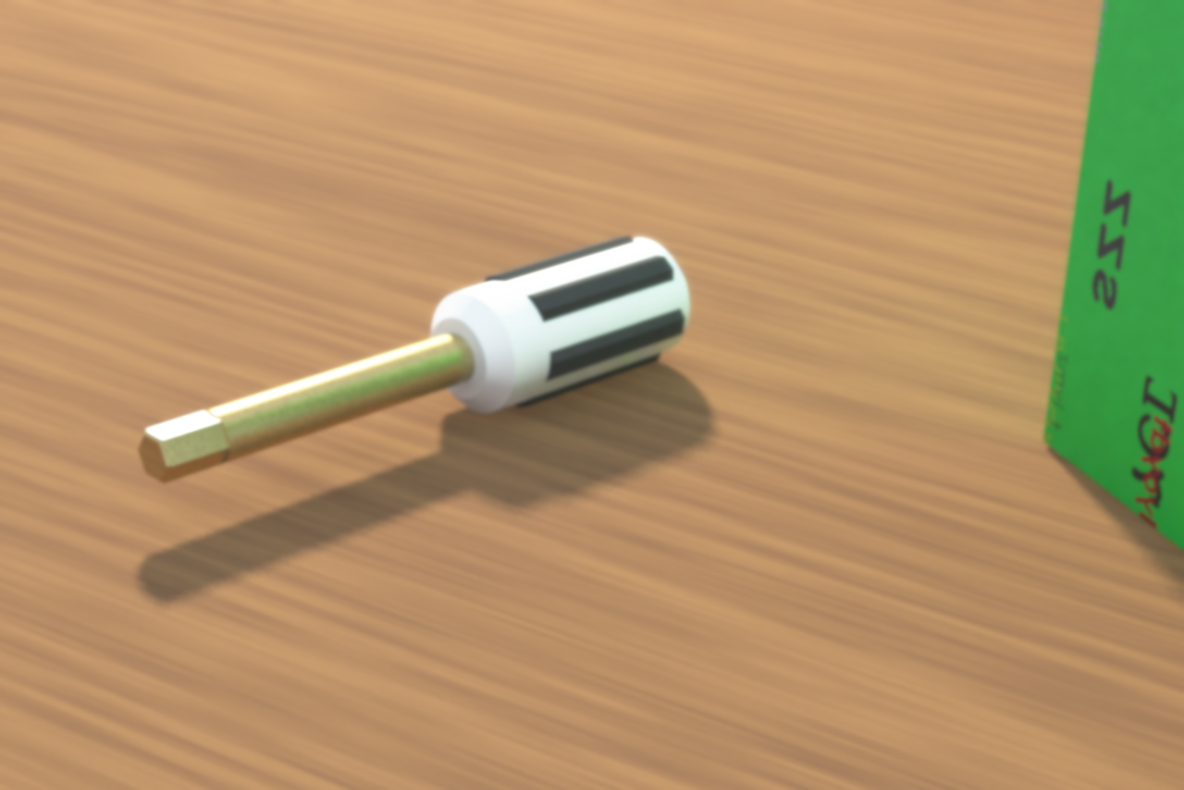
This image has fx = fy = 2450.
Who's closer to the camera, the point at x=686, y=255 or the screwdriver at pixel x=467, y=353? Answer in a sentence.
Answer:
The screwdriver at pixel x=467, y=353 is the nearer one.
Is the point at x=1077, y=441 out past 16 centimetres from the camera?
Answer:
Yes.
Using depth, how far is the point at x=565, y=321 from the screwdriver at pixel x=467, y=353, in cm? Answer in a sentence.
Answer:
That's roughly 1.6 centimetres.
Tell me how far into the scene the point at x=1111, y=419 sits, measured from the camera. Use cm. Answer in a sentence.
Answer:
The depth is 35.1 centimetres.
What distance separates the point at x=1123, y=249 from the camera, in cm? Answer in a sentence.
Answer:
The depth is 34.3 centimetres.
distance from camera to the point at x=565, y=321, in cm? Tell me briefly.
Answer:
Roughly 36.6 centimetres.
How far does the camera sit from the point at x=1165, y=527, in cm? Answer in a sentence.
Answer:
It's 34.1 centimetres away.
